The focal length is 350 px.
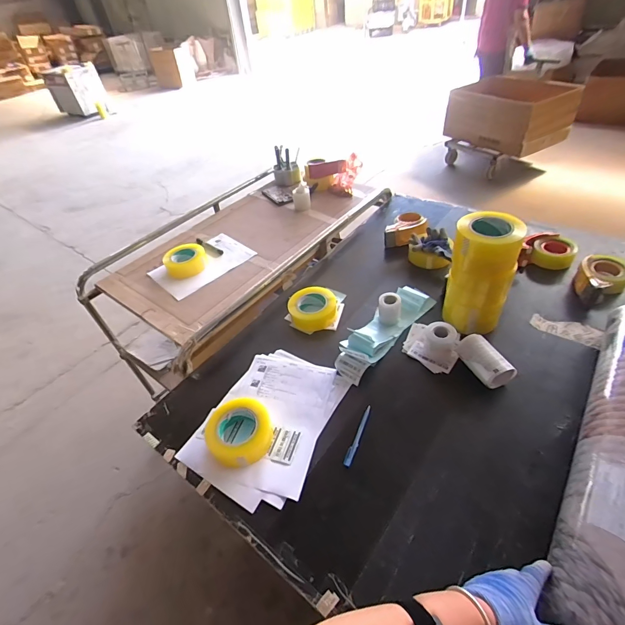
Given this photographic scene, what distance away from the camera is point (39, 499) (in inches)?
67.85

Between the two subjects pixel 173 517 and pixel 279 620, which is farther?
pixel 173 517

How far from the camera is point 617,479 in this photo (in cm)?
50.7

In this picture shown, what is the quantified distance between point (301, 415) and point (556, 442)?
19.34 inches

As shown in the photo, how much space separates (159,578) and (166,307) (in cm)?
109.4

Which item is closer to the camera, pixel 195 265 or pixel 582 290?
pixel 582 290

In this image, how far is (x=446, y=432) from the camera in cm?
68.8

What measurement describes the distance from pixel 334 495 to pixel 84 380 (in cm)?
203.9

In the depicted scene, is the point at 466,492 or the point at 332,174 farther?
the point at 332,174

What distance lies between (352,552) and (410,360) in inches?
16.50

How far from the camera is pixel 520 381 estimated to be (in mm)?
750

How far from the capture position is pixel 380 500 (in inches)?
24.39

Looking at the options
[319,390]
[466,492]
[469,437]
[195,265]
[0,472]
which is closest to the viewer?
[466,492]

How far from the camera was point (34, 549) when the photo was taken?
4.939ft

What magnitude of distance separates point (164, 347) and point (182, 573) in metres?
0.917

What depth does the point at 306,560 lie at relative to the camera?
565 mm

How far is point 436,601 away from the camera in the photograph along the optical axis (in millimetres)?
379

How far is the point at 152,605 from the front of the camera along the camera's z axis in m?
1.285

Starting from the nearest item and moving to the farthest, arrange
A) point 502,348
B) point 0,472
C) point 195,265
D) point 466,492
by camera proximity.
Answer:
1. point 466,492
2. point 502,348
3. point 195,265
4. point 0,472

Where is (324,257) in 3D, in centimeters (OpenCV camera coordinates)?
(4.3, -19.1, 123.5)

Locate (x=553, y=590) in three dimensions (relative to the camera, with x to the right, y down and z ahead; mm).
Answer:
(307, 354, 449)

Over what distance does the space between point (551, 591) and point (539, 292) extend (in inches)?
29.75

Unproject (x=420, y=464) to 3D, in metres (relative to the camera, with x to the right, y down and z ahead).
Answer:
(0.202, 0.284, 0.658)
